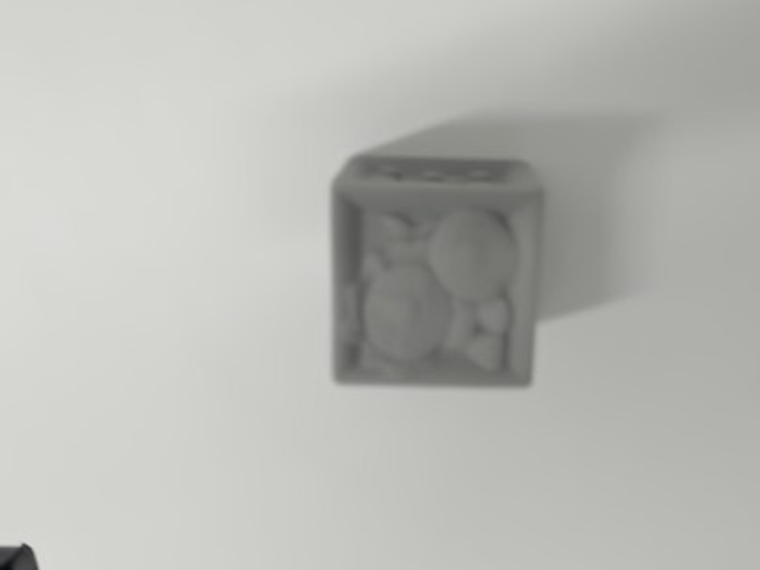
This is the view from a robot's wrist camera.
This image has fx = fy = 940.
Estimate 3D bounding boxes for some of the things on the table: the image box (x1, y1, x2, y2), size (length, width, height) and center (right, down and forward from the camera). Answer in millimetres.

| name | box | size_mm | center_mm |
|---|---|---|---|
| gray toy block | [332, 155, 543, 385] | [54, 52, 52] | [16, -7, 267] |

